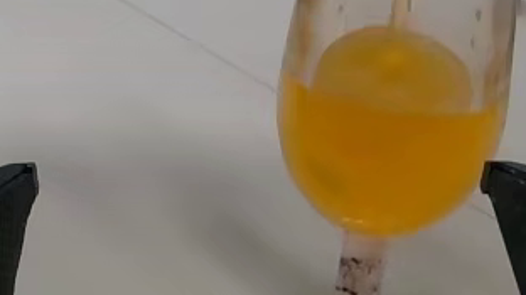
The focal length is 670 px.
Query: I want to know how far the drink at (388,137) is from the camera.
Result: The camera is 7.1 in from the drink at (388,137).
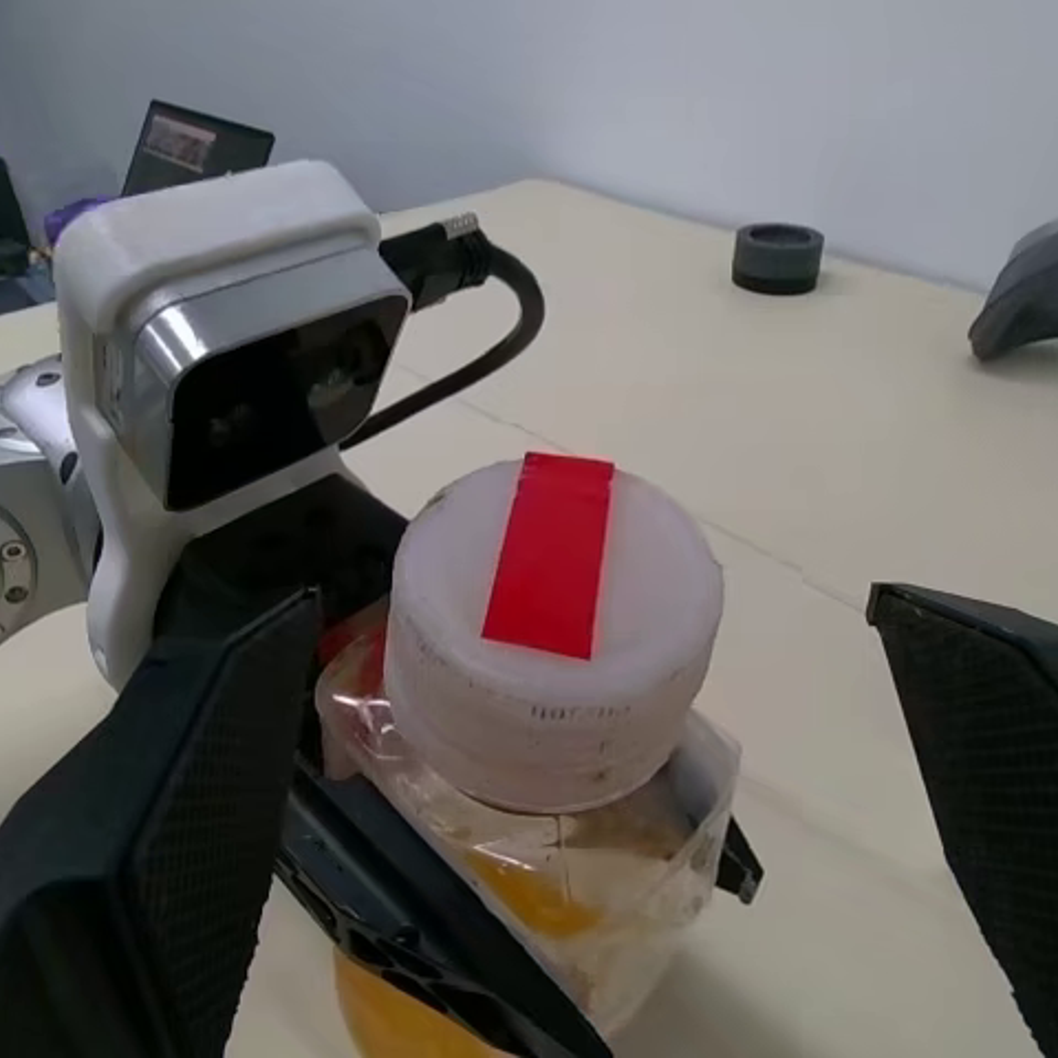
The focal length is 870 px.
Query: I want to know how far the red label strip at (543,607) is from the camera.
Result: The camera is 3.8 in from the red label strip at (543,607).
